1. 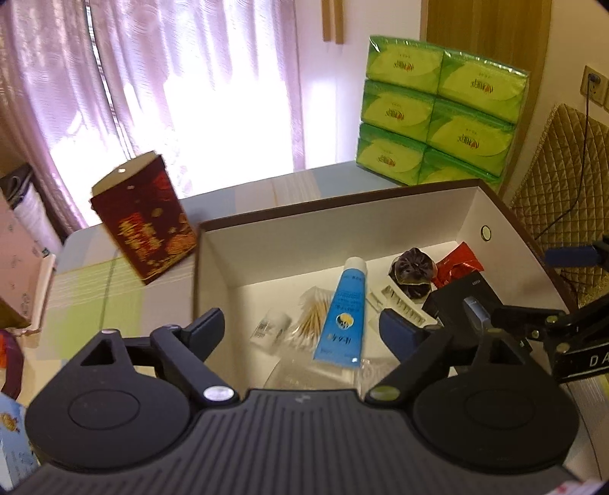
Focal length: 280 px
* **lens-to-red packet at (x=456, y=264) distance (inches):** 12.5
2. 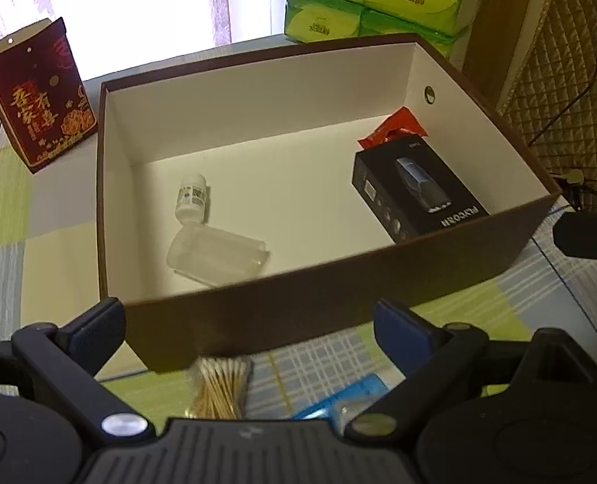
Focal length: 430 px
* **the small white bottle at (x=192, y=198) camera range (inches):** 15.5
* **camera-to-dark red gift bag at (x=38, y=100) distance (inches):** 14.8
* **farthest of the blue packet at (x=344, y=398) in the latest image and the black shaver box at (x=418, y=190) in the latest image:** black shaver box
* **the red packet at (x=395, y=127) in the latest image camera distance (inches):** 17.6
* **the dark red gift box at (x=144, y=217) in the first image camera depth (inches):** 11.7
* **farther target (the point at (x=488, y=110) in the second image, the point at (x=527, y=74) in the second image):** point at (x=527, y=74) in the second image
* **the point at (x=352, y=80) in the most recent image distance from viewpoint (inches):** 17.7
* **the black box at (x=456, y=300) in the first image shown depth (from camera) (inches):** 10.8
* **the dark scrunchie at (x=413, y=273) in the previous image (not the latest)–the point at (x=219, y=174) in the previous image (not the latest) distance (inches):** 48.8
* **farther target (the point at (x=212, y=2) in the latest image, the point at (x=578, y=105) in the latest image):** point at (x=212, y=2) in the latest image
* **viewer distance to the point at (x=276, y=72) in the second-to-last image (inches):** 42.1
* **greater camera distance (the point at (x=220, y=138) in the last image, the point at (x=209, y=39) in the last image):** point at (x=209, y=39) in the last image
